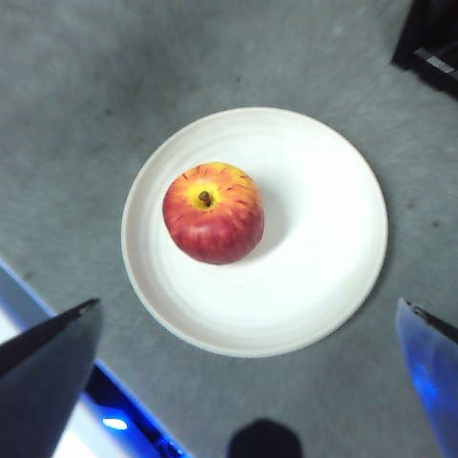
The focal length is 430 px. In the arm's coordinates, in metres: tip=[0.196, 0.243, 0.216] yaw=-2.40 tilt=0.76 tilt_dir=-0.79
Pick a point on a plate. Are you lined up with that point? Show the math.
Plate: at (267, 304)
Where the gripper would land if lowered vertically: (268, 375)
Error right in the picture ~ -0.001 m
Error up in the picture ~ 0.051 m
Picture right, in the arm's axes = (cos(yaw), sin(yaw)) = (cos(-2.40), sin(-2.40)) = (-0.737, -0.675)
Picture up, in the arm's axes = (-sin(yaw), cos(yaw)) = (0.675, -0.737)
Move = error right * picture right + error up * picture up = -0.001 * (-0.737, -0.675) + 0.051 * (0.675, -0.737) = (0.035, -0.037) m
Goal = tip + move = (0.196, 0.243) + (0.035, -0.037) = (0.231, 0.206) m
Length of the move = sqrt(0.035**2 + (-0.037)**2) = 0.051 m
Lined up (within 0.02 m)? 0.051 >= 0.02, so no
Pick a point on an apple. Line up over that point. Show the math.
Apple: at (212, 204)
Where the gripper would land if lowered vertically: (268, 375)
Error right in the picture ~ -0.037 m
Error up in the picture ~ 0.102 m
Picture right, in the arm's axes = (cos(yaw), sin(yaw)) = (cos(-2.40), sin(-2.40)) = (-0.737, -0.675)
Picture up, in the arm's axes = (-sin(yaw), cos(yaw)) = (0.675, -0.737)
Move = error right * picture right + error up * picture up = -0.037 * (-0.737, -0.675) + 0.102 * (0.675, -0.737) = (0.096, -0.050) m
Goal = tip + move = (0.196, 0.243) + (0.096, -0.050) = (0.292, 0.193) m
Length of the move = sqrt(0.096**2 + (-0.050)**2) = 0.108 m
Lined up to begin with (within 0.02 m)? 0.108 >= 0.02, so no
